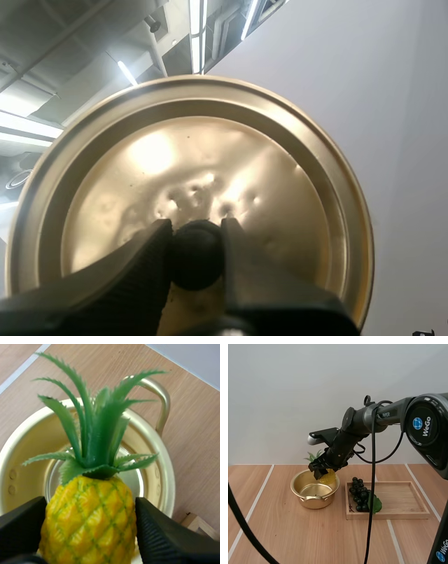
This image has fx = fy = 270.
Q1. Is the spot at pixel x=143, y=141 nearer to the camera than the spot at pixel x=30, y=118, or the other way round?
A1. the spot at pixel x=143, y=141

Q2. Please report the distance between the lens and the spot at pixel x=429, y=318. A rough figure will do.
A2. roughly 23 inches

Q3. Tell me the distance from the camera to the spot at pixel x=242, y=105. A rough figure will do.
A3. roughly 6 inches

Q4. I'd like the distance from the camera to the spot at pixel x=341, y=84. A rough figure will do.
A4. roughly 22 inches

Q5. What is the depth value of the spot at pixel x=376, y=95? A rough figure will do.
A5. roughly 22 inches

